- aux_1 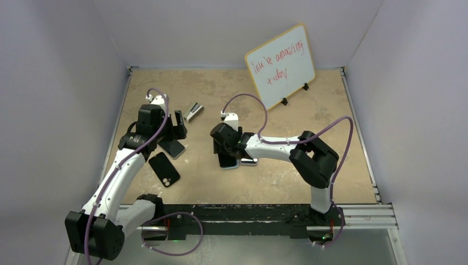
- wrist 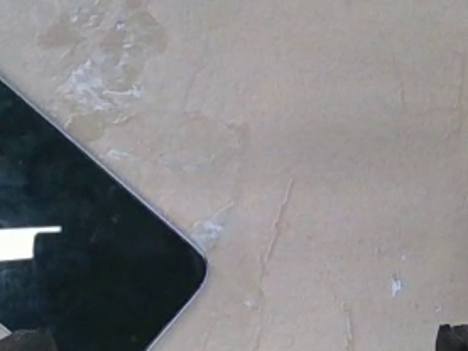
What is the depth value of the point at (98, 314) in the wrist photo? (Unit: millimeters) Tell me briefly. The depth is 279 mm.
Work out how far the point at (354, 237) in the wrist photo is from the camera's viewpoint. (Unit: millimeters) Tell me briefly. 306 mm or so.
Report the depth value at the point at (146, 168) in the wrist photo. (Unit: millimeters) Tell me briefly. Somewhere near 294 mm.
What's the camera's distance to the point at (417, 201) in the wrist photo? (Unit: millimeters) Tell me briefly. About 311 mm.
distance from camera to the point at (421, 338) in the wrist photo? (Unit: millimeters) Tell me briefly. Roughly 310 mm.
